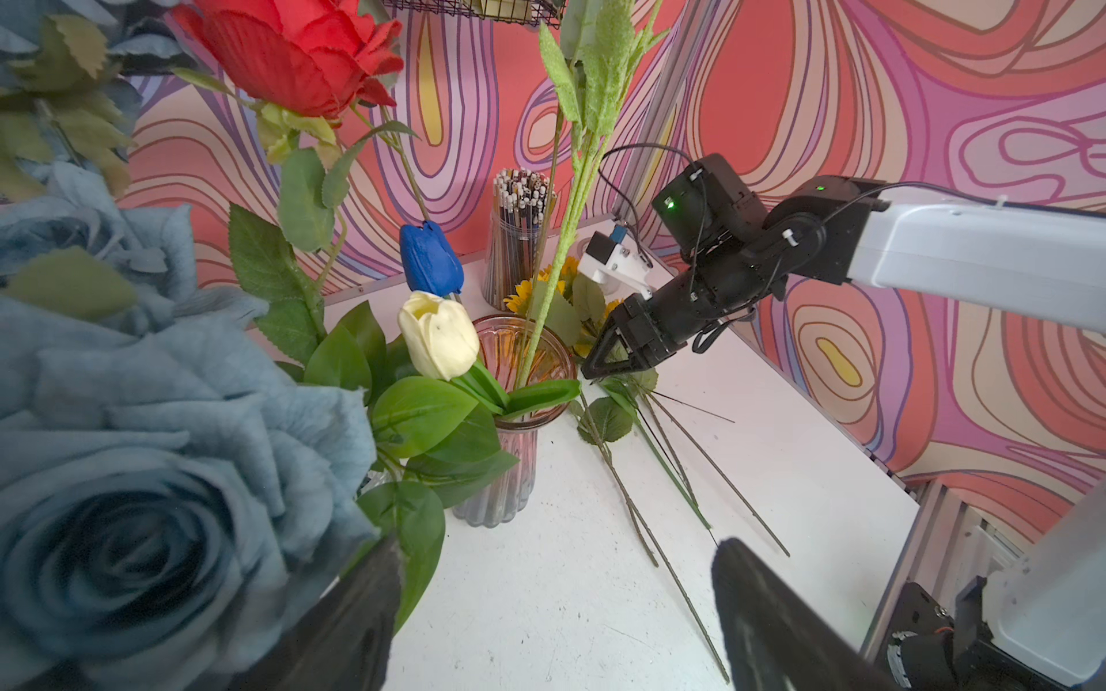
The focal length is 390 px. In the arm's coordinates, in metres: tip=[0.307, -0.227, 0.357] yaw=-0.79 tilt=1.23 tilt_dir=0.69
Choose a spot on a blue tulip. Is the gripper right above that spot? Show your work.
Blue tulip: at (432, 265)
Going straight down, the gripper lands at: (460, 678)
Error right in the picture ≈ -0.060 m
Error up in the picture ≈ 0.151 m
Picture right, in the arm's axes = (cos(yaw), sin(yaw)) = (cos(-0.79), sin(-0.79)) = (0.704, -0.710)
Picture up, in the arm's axes = (-sin(yaw), cos(yaw)) = (0.710, 0.704)
Move = error right × picture right + error up × picture up = -0.060 × (0.704, -0.710) + 0.151 × (0.710, 0.704) = (0.065, 0.149) m
Goal = tip + move = (0.307, -0.227) + (0.065, 0.149) = (0.372, -0.078) m
Distance to move = √(0.065² + 0.149²) = 0.163 m
Lined up (within 0.02 m)? 0.163 ≥ 0.02, so no
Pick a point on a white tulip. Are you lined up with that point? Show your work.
White tulip: at (435, 325)
Going straight down, the gripper lands at: (460, 678)
Error right in the picture ≈ -0.046 m
Error up in the picture ≈ 0.094 m
Picture right, in the arm's axes = (cos(yaw), sin(yaw)) = (cos(-0.79), sin(-0.79)) = (0.704, -0.710)
Picture up, in the arm's axes = (-sin(yaw), cos(yaw)) = (0.710, 0.704)
Move = error right × picture right + error up × picture up = -0.046 × (0.704, -0.710) + 0.094 × (0.710, 0.704) = (0.034, 0.099) m
Goal = tip + move = (0.307, -0.227) + (0.034, 0.099) = (0.341, -0.128) m
Distance to move = √(0.034² + 0.099²) = 0.105 m
Lined up (within 0.02 m)? 0.105 ≥ 0.02, so no
